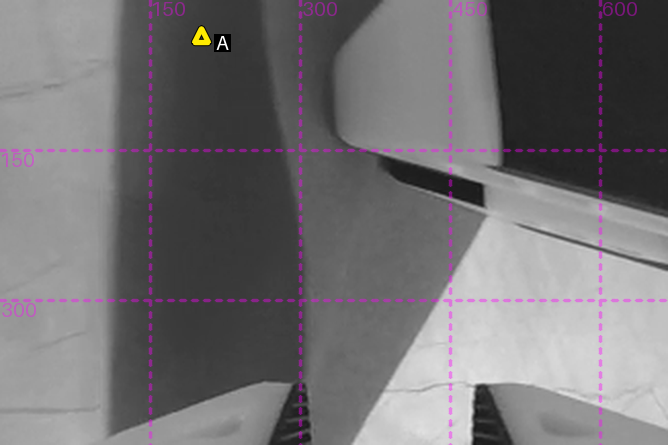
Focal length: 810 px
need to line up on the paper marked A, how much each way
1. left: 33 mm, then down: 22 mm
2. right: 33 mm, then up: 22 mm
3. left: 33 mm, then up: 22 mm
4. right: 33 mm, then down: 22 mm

3. left: 33 mm, then up: 22 mm

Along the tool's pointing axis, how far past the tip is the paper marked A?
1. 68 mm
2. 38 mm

1. 68 mm

